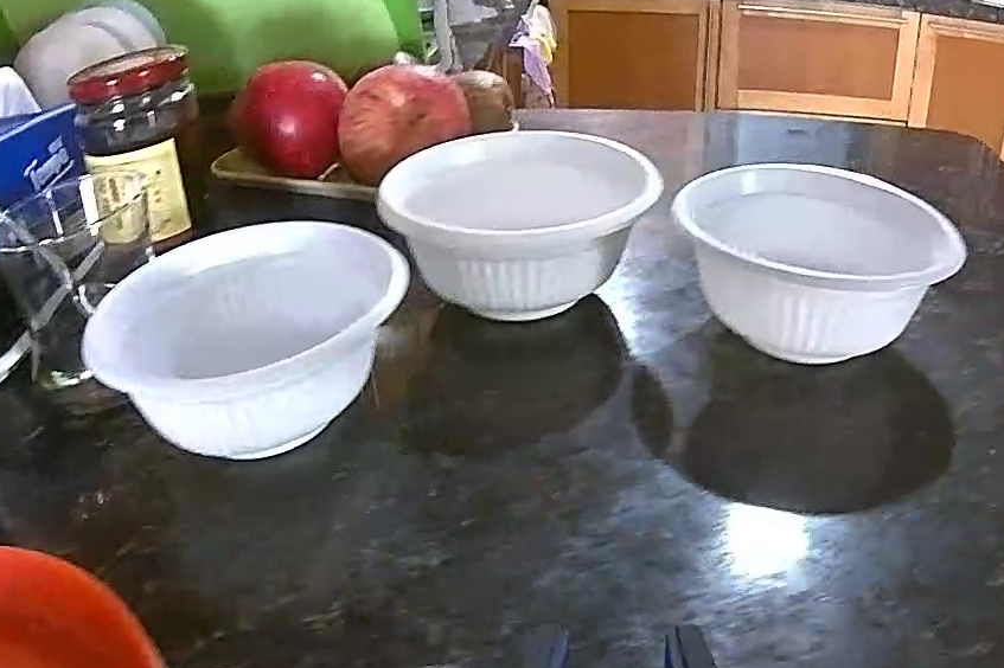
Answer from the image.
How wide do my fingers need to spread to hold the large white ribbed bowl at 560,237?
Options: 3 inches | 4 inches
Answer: 4 inches
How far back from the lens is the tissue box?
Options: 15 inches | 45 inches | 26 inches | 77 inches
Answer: 15 inches
